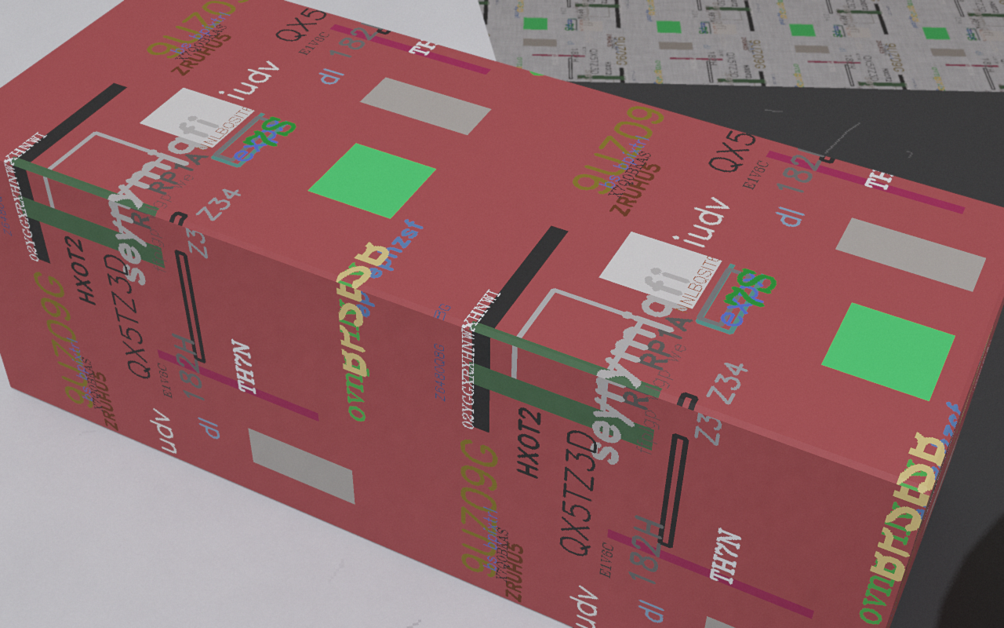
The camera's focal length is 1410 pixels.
which is deeper the point at column 777, row 564 or the point at column 321, row 104
Answer:
the point at column 321, row 104
I want to know how far the point at column 529, row 213 is from the camera. (in centimeters)
Answer:
25.2cm
How far into the scene is the point at column 645, row 167, counting from the camera (centimeters)?
Answer:
26.3cm
what depth is the point at column 130, row 282 at
(in centimeters)
Answer:
26.7cm
What depth would a depth sensor at the camera report for the point at column 490, row 410 (centimeters)?
Answer:
24.1cm
how about the point at column 871, row 237, is it farther than 10cm from the camera
Answer:
yes
